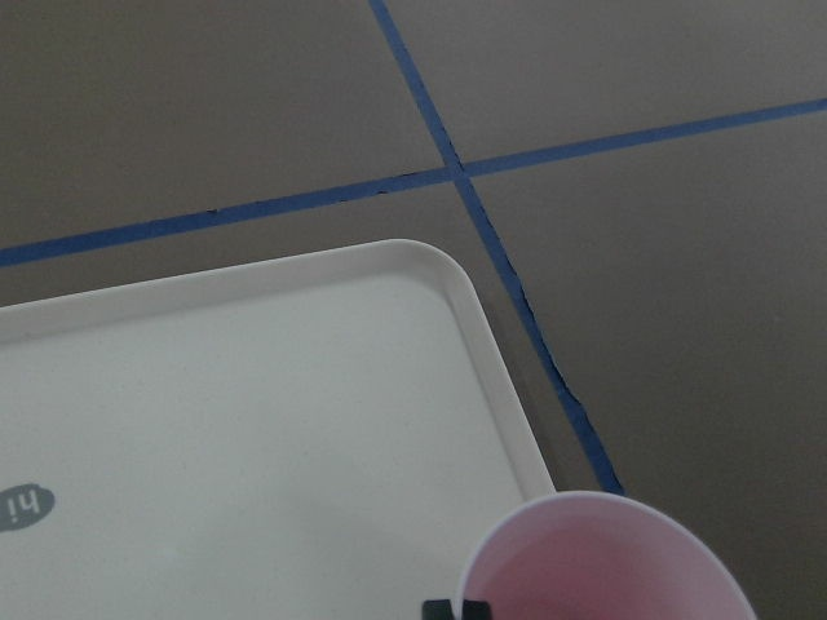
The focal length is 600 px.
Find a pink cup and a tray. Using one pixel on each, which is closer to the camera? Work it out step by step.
Pink cup: pixel (575, 554), depth ≈ 20.1 cm
Tray: pixel (291, 438), depth ≈ 26.3 cm
Compare the depths: 20.1 < 26.3
Closer: pink cup
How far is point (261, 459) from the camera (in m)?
0.257
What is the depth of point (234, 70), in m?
0.359
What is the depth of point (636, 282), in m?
0.340
